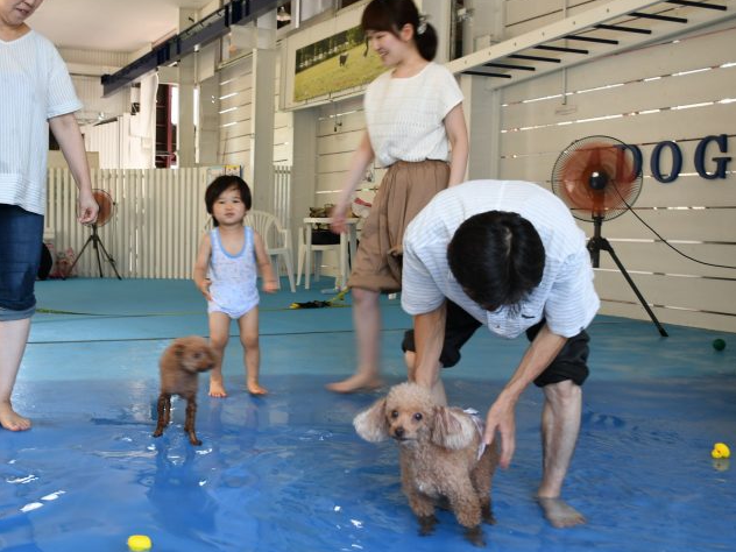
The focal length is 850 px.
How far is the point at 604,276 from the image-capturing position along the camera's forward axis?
28.1 feet

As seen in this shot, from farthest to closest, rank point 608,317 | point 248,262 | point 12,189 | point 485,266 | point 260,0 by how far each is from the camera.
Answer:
point 260,0 > point 608,317 > point 248,262 > point 12,189 > point 485,266

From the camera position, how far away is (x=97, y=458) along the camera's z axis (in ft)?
9.56

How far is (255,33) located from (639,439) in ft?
36.4

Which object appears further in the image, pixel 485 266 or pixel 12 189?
pixel 12 189

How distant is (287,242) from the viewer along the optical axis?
37.6ft

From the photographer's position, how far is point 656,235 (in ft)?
25.9

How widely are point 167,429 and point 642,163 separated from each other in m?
5.81

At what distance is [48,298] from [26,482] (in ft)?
25.2

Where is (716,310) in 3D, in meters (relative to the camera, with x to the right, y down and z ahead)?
(2.86, 0.28, 7.35)

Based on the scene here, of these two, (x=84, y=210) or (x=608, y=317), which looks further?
(x=608, y=317)

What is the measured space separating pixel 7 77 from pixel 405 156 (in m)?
1.80

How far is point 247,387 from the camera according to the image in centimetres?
428

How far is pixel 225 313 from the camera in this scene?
4264mm

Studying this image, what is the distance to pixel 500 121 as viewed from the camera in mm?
9630

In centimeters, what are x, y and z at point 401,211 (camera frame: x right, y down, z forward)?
(15, -30, 397)

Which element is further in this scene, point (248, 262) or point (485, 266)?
point (248, 262)

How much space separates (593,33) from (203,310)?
14.8 ft

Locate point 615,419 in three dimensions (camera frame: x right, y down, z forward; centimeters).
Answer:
(106, 62, 380)

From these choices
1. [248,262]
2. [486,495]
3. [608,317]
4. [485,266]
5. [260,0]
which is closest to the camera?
[485,266]

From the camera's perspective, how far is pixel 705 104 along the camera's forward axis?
7315 mm

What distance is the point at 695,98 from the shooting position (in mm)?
7388

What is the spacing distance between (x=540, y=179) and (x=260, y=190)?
535 cm
